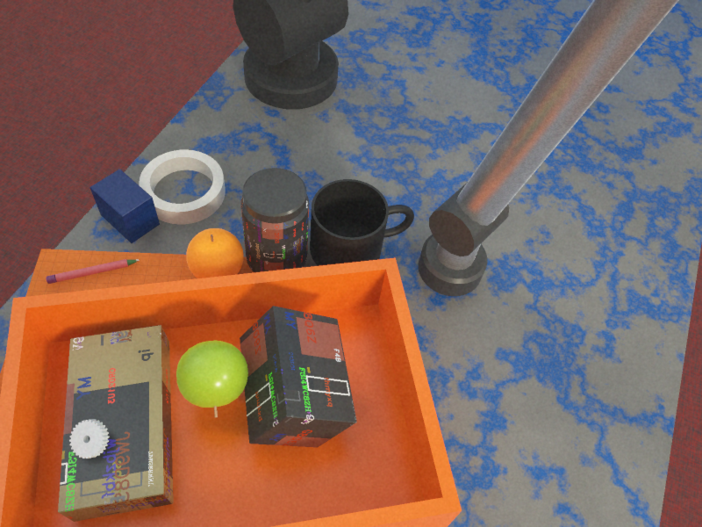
The gear located at [82, 438] or the box located at [125, 205]: which one is farther away from the camera?
box
Please estimate how far the gear located at [82, 438] lies from the jar located at [275, 220]. (Unit: metres) Number only.
0.267
the jar located at [275, 220] vs the spot at [10, 286], which is further away
spot at [10, 286]
Which is further into the scene, the spot at [41, 406] or the spot at [98, 157]?
spot at [98, 157]
Please tell me the depth of the spot at [17, 331] as seen from the camera. (Unit: metres) Number only.
0.595
